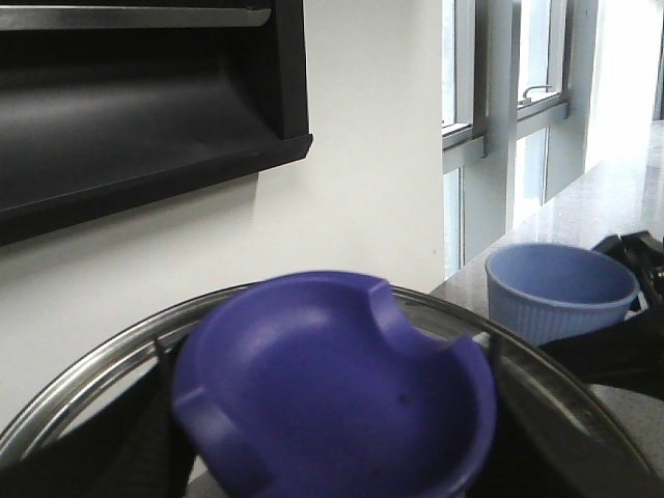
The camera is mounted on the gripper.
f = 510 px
camera distance the surface at 161,190 minus the surface at 148,402 (centimetres) ... 29
larger camera distance the surface at 234,65 or the surface at 647,415 ... surface at 647,415
estimated 3D distance, the surface at 641,276 to the surface at 148,402 (centimetres) ... 33
closest to lens, the surface at 641,276 or the surface at 505,370 ... surface at 505,370
measured depth of the surface at 70,416 (centimetres) ... 16
the surface at 161,190–the surface at 505,370 distance (centimetres) ... 32
range the surface at 234,65 to the surface at 647,415 (centimetres) ... 55
